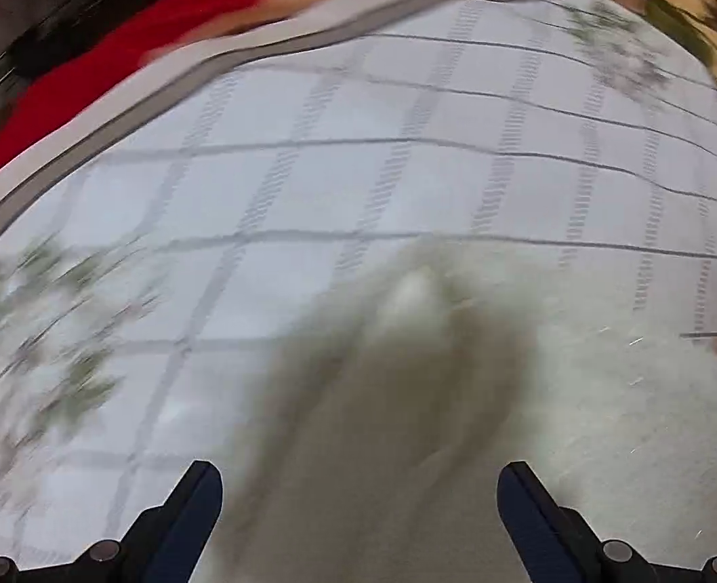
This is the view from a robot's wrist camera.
Question: What's the depth to the garment at (591,434)?
Answer: 17.3 cm

Question: If I'm looking through this camera, how far away is the spot at pixel (402,117)?
Answer: 22.2 cm

Question: Depth of the spot at pixel (506,70) from the viewer?
Answer: 24.7 cm

Question: What is the depth value of the spot at pixel (212,432)?
Answer: 16.0 cm

Question: Tell me the distance from the viewpoint to the spot at pixel (242,123).
Answer: 21.1 cm

Question: What's the range from the camera to the spot at pixel (616,508)?
Answer: 16.6 cm

Question: Estimate how far from the lens the spot at pixel (426,320) is.
Answer: 18.1 cm

Question: Guess how far the spot at pixel (56,249) is from the lens.
Answer: 18.0 cm

